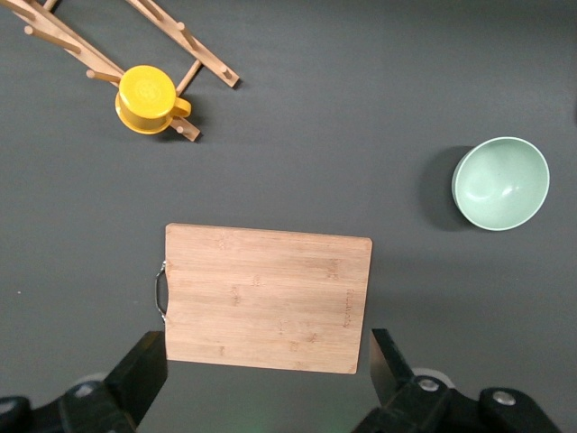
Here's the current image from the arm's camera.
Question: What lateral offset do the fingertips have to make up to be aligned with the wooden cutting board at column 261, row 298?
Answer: Roughly 0.039 meters to the left.

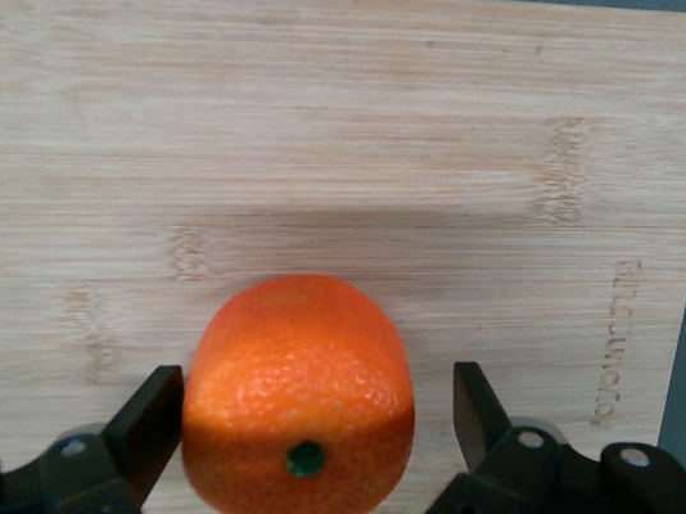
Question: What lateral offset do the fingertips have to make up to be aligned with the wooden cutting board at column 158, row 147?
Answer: Roughly 0.049 meters to the left.

